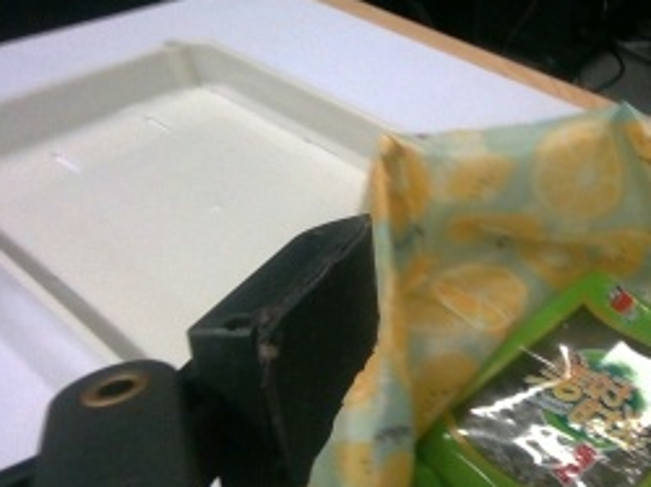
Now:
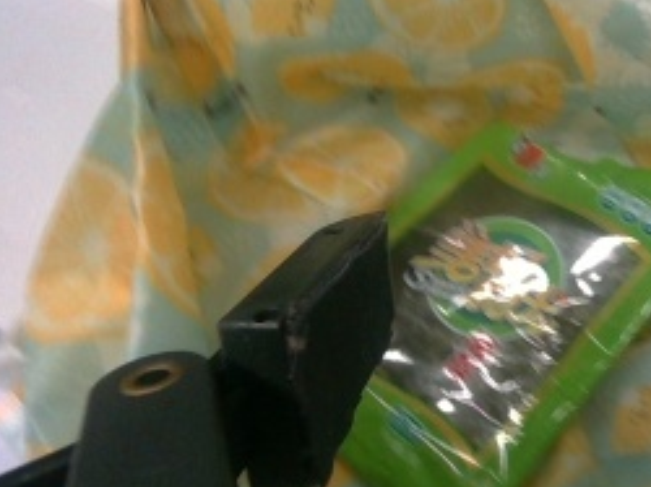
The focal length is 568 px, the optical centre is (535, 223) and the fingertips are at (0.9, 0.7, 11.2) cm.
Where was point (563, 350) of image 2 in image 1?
out of view
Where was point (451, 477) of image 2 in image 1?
out of view
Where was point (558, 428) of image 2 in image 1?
out of view
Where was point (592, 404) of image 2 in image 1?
out of view
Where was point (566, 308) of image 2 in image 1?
out of view
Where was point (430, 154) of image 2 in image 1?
[543, 292]
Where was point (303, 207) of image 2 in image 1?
[451, 325]
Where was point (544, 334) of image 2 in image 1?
[636, 451]
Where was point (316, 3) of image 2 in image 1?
[494, 179]
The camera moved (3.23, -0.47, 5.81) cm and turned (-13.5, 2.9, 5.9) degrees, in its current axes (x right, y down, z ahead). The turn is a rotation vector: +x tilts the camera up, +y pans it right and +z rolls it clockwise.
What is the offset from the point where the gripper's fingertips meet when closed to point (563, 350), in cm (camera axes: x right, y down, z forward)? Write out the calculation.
Same point in image 1: out of view, so can't triangulate
Estimated depth ≈ 19.0 cm
Right of the camera = (x - centre x) * depth / focal length = (563 - 535) * 19.0 / 568 = 0.9 cm
Down from the camera = (y - centre y) * depth / focal length = (350 - 223) * 19.0 / 568 = 4.2 cm
Offset = (right, down, depth) - fingertips = (0.9, 4.2, 19.0) - (0.9, 0.7, 11.2) = (0.0, 3.5, 7.8) cm
Between the fingers? no
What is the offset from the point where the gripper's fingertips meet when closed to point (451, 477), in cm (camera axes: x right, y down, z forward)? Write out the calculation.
Same point in image 1: out of view, so can't triangulate
Estimated depth ≈ 16.7 cm
Right of the camera = (x - centre x) * depth / focal length = (451 - 535) * 16.7 / 568 = -2.5 cm
Down from the camera = (y - centre y) * depth / focal length = (477 - 223) * 16.7 / 568 = 7.5 cm
Offset = (right, down, depth) - fingertips = (-2.5, 7.5, 16.7) - (0.9, 0.7, 11.2) = (-3.4, 6.8, 5.5) cm
Between the fingers? no
